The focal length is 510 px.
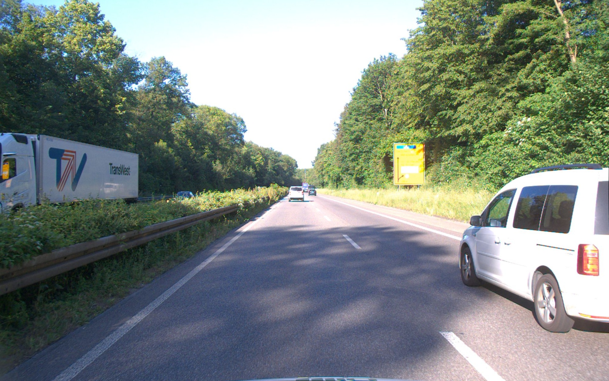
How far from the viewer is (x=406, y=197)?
131 ft

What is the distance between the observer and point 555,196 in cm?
591

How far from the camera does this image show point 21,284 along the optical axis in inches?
210

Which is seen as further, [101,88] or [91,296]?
[101,88]

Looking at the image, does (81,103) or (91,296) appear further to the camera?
(81,103)

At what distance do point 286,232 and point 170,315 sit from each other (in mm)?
12140

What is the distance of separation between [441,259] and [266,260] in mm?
3913

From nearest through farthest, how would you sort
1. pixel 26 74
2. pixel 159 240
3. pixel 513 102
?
pixel 159 240 → pixel 513 102 → pixel 26 74

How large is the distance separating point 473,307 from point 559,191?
1.84m

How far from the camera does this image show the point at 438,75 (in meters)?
37.3

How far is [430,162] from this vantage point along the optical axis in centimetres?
5373

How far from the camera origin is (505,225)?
690 centimetres

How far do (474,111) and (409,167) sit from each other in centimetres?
1747

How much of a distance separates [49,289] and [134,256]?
9.25 feet

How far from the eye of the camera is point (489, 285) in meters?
7.63

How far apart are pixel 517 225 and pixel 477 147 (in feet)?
97.0

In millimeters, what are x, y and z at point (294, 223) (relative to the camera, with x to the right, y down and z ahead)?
(-677, 1553, 23550)

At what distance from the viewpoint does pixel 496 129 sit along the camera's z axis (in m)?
35.1

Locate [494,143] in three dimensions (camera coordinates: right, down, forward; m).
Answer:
(11.54, -2.62, 31.92)

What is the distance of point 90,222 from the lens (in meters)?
7.85

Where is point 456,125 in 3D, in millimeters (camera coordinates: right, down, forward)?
(10758, -4333, 37443)

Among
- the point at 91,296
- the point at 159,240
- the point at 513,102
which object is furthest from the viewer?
the point at 513,102
